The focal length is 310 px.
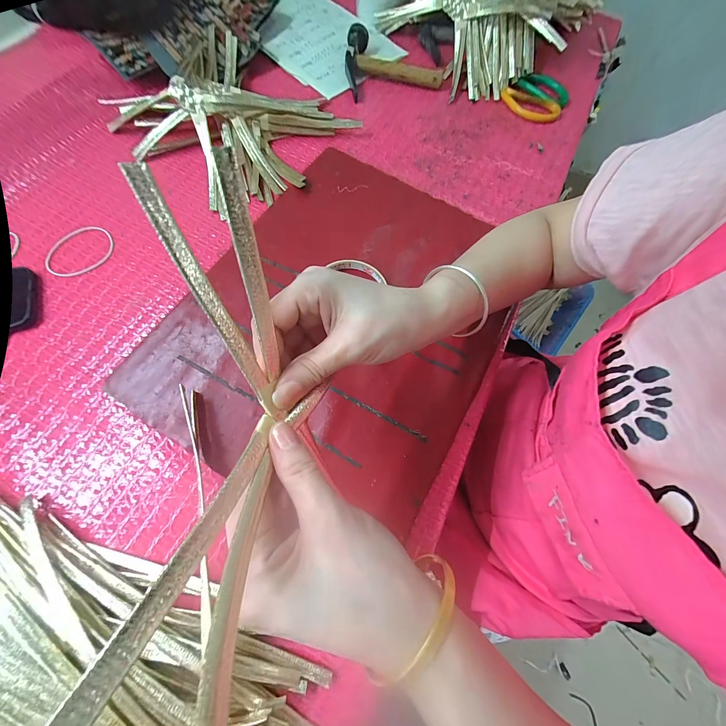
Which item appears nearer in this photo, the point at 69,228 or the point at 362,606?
the point at 362,606

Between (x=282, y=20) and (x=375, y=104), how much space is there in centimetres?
28.6

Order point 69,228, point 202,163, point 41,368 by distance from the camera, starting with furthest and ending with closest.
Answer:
point 202,163 > point 69,228 > point 41,368

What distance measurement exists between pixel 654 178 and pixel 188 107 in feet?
1.63

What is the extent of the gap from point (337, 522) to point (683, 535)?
18.0 centimetres

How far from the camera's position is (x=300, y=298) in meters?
0.16

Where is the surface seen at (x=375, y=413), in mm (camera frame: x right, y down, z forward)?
(12, 48, 293)

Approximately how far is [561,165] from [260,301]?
528mm

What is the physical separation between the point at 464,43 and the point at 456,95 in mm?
70

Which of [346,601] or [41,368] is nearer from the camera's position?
[346,601]

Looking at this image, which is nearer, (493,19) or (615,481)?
(615,481)

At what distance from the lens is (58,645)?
215mm

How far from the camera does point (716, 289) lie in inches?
6.51

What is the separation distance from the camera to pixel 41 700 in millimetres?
197

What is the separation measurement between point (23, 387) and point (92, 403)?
0.229 feet

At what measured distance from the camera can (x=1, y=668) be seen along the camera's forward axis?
0.660 ft

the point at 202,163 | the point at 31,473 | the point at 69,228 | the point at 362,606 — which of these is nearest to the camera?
the point at 362,606

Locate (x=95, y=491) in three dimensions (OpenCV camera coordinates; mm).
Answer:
(-237, 114, 274)

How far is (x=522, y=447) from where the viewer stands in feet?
1.12

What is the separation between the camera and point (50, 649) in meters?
0.21

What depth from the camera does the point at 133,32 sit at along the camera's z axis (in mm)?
439

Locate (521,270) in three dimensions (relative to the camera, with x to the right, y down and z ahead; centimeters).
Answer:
(13.5, -7.8, 26.3)

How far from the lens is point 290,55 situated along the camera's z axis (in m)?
0.51
